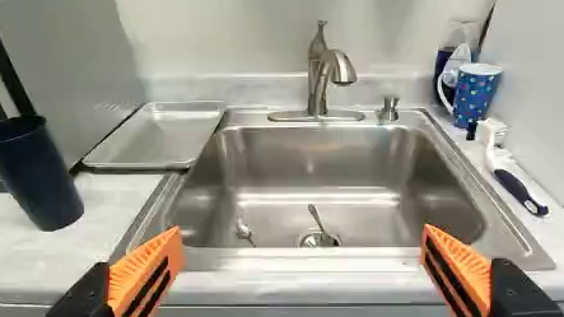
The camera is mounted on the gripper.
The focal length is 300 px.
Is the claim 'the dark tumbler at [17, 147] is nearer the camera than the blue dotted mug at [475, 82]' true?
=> Yes
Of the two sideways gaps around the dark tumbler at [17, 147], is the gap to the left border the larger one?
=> No
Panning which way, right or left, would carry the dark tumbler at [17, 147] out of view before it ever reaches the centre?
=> Right
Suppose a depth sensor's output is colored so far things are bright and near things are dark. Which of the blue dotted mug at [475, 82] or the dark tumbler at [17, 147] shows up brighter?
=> The blue dotted mug
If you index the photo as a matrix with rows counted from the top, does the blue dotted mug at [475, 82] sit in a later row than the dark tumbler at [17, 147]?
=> No
